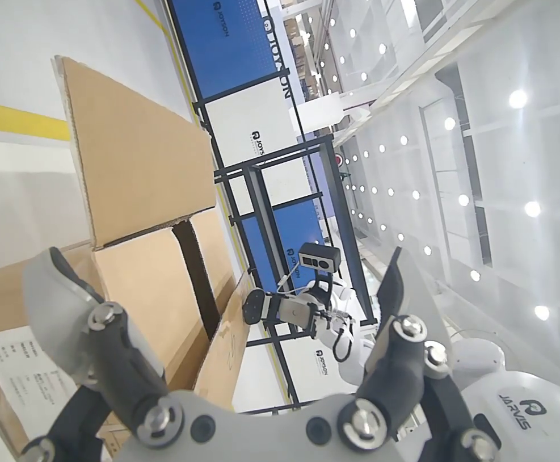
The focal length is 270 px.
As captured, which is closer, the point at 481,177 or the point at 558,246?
the point at 558,246

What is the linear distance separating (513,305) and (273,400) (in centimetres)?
385.6

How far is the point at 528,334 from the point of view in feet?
12.852

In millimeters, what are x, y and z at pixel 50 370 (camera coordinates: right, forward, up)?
(-182, 193, -111)

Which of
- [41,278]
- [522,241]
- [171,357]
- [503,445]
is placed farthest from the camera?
[522,241]

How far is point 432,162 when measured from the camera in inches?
199.41

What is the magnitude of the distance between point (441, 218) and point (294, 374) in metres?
3.889

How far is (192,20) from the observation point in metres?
2.951

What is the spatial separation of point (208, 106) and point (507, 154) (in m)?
4.036

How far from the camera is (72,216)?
1.142 feet

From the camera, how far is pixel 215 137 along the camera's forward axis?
3.147m

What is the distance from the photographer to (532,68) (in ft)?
10.623

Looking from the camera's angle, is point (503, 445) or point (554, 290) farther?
point (554, 290)

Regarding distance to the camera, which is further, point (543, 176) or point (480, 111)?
point (480, 111)

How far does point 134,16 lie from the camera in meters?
2.134

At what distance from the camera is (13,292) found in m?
0.184

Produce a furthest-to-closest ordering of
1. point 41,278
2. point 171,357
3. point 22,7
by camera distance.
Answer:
point 22,7, point 171,357, point 41,278

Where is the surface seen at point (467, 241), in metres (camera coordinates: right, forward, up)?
(3.188, 4.714, -0.177)

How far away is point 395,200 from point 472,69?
113.35 inches

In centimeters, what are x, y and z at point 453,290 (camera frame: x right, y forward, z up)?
(324.7, 518.0, -112.1)

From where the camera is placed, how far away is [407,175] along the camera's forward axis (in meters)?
5.743

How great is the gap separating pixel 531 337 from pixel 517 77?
358.0 centimetres

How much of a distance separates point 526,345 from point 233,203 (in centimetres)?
471.4
